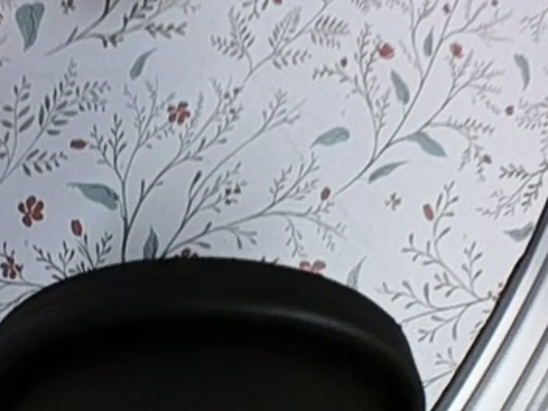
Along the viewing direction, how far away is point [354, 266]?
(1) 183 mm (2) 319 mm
2
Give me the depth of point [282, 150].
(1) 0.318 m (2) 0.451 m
1
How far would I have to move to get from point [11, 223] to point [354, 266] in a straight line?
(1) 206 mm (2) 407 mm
1
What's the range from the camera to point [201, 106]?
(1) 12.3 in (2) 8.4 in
1
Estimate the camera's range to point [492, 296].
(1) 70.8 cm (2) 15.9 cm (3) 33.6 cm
3
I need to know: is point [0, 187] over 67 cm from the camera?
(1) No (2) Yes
1
